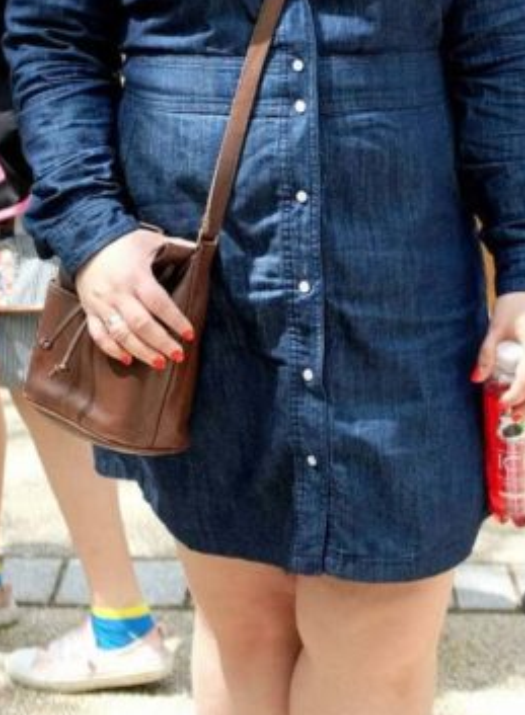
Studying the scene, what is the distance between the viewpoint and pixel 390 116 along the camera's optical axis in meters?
2.46

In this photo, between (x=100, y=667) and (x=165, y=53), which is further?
(x=100, y=667)

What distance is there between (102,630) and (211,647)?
3.61 ft

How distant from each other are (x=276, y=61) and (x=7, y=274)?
146 cm

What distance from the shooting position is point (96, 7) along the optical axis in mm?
2559

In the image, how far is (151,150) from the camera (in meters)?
2.51

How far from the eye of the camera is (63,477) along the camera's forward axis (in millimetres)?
3860

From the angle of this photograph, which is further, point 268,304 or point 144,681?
point 144,681

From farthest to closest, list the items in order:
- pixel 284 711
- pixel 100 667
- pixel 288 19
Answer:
pixel 100 667
pixel 284 711
pixel 288 19

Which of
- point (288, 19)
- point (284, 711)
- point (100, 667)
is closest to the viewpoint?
point (288, 19)

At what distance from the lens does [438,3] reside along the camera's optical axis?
8.12 ft

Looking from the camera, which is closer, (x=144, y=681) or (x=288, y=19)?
(x=288, y=19)

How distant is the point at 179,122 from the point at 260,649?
0.76 metres

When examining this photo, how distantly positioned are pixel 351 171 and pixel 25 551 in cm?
236

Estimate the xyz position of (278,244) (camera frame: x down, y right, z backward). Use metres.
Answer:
(-0.14, 0.02, -2.46)

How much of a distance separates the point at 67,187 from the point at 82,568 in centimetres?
198

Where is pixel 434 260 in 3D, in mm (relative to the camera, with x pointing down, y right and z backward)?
(-122, 216, -2524)

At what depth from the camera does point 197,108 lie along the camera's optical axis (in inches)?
97.0

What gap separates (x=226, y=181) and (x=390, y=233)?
0.70 feet

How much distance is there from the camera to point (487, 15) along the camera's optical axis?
253cm

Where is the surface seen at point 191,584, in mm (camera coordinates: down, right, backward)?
(306, -95, -2750)

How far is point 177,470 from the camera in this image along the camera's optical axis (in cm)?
260

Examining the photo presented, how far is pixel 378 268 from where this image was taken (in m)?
2.47
